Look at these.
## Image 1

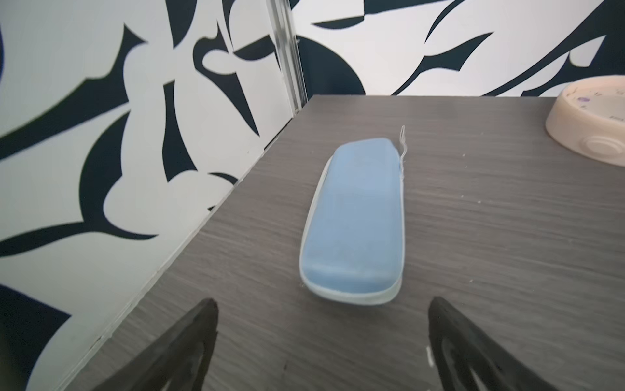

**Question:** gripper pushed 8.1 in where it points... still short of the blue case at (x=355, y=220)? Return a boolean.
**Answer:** False

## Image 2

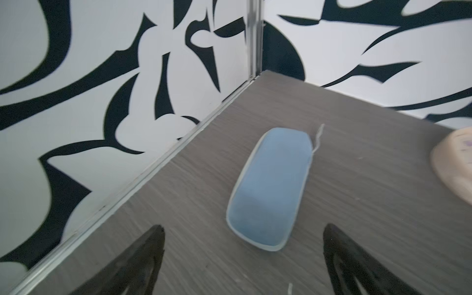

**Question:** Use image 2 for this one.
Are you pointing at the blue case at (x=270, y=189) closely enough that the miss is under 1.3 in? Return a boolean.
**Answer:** False

